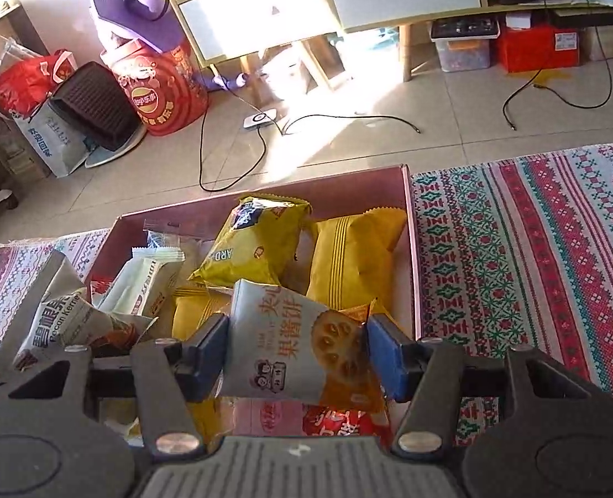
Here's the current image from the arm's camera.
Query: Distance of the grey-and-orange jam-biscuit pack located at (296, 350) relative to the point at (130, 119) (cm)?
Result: approx 143.7 centimetres
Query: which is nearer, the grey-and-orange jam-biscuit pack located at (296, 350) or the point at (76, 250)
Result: Looks like the grey-and-orange jam-biscuit pack located at (296, 350).
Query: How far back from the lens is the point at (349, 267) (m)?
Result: It's roughly 0.220 metres from the lens.
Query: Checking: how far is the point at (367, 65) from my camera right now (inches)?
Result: Maybe 41.9 inches.
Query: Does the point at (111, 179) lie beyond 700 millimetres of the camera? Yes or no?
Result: Yes
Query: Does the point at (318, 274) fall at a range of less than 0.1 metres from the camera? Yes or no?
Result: No
